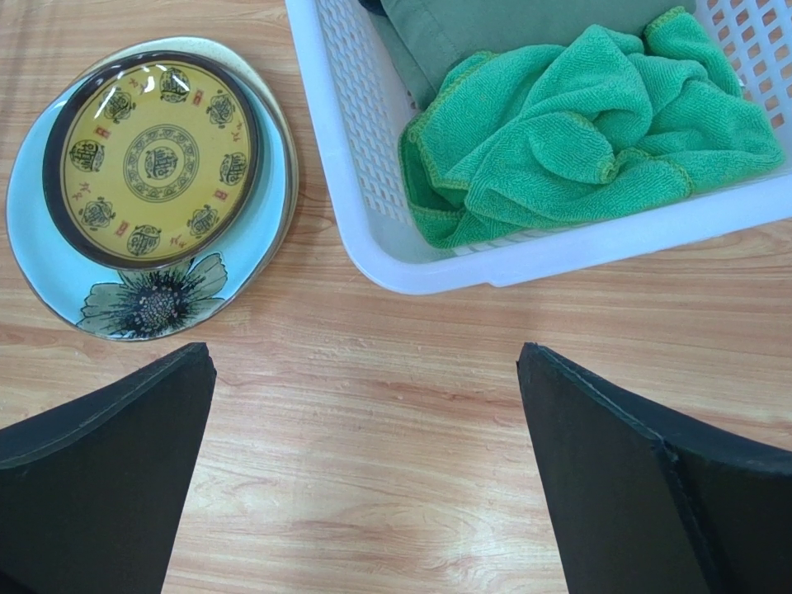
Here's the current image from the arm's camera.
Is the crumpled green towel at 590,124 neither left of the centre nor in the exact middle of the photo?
Yes

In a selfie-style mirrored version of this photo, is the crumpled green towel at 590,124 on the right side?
No

